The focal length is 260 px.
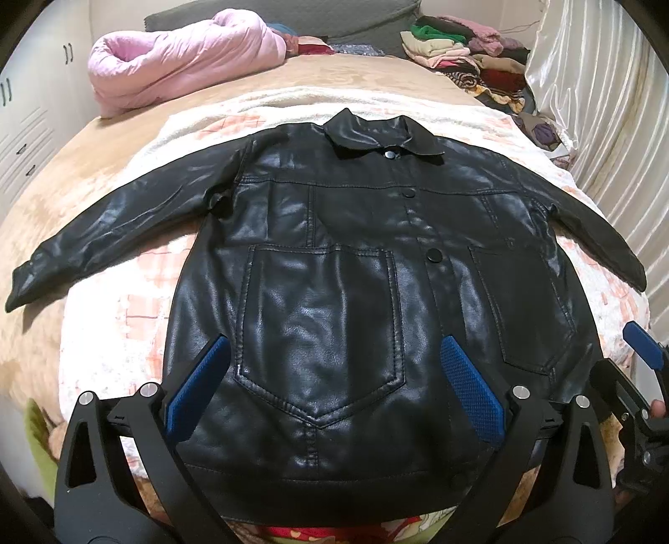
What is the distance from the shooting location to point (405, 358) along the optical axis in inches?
6.83

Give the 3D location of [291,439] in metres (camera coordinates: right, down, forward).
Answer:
(-0.029, 0.113, 0.140)

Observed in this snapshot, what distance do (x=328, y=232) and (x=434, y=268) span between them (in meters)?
0.10

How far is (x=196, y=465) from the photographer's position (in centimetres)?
11.6

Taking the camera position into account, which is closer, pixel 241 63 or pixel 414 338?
pixel 414 338

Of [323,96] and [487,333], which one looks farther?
[323,96]

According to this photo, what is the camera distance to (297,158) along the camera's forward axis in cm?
32.7

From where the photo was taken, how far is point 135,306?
7.53 inches

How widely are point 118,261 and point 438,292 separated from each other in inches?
13.20

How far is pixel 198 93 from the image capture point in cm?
64.8

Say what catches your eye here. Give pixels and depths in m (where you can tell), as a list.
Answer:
- sleeve (104, 238)
- bed (104, 176)
- black jacket (334, 301): 0.195 m

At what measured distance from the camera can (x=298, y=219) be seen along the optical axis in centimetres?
25.7

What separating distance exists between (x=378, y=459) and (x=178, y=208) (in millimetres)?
296

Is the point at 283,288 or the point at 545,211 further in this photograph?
the point at 545,211

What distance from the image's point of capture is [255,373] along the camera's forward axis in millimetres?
162

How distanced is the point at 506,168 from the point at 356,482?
479 mm

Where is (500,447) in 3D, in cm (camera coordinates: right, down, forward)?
(4.6, 5.0, 4.7)

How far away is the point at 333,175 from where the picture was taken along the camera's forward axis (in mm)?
315
